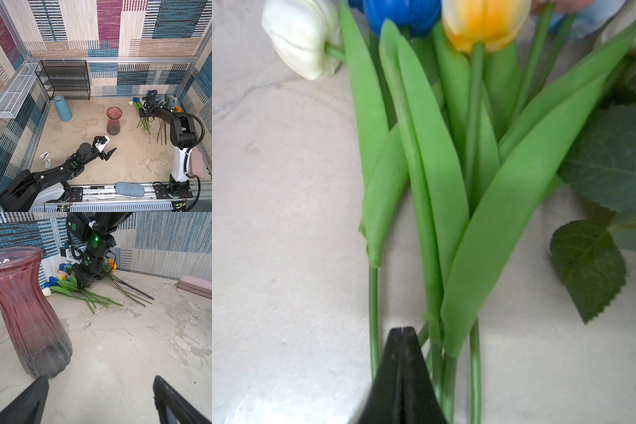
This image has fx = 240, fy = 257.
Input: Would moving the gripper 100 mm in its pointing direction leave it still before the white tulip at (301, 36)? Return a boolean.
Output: false
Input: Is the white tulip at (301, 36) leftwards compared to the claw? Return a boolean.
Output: true
